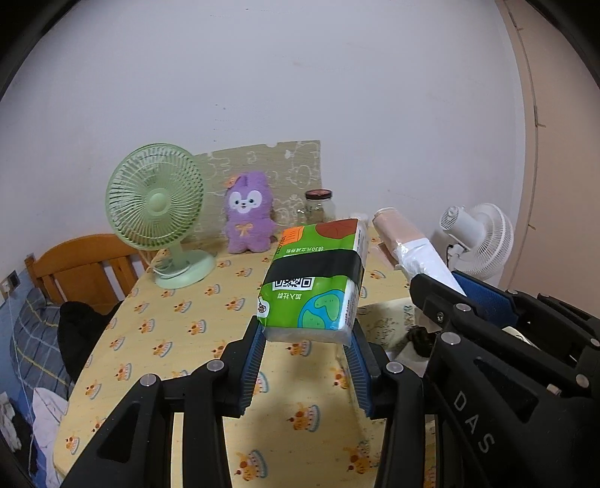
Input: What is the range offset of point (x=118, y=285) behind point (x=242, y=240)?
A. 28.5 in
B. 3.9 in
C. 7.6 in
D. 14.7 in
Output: B
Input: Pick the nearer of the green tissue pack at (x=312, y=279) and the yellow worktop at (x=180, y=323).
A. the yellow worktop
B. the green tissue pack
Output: B
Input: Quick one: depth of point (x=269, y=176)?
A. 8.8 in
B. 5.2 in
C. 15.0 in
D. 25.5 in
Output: D
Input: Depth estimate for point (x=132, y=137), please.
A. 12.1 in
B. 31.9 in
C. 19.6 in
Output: C
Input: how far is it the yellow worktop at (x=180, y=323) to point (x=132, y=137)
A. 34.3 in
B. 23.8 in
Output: B
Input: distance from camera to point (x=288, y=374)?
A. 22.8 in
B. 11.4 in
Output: B
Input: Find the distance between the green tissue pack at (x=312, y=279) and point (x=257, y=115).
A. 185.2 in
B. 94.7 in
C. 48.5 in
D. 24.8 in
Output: D
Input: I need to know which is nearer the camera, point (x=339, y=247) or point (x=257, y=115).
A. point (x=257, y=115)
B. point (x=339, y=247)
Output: B
